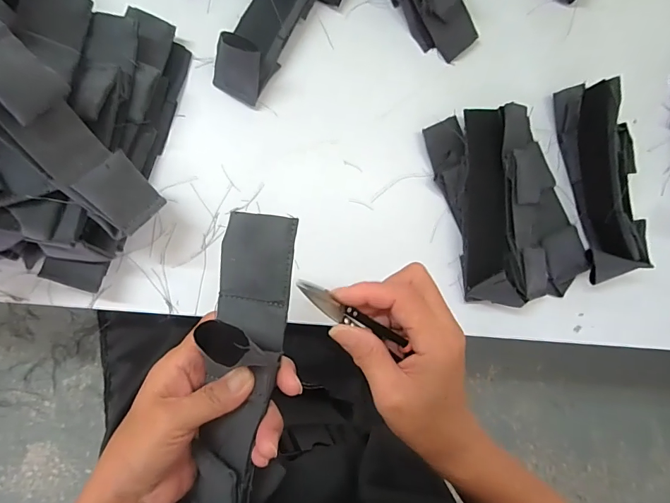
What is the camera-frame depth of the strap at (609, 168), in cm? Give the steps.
Edges: (583, 84), (622, 274)
Real span across the view ≈ 20.4 cm
Span in the image = √((622 - 583)² + (274 - 84)²) = 194 px
Focal length ≈ 410 px
Distance from the camera = focal length · real span / span in the image = 410 · 20.4 / 194 = 43.1 cm
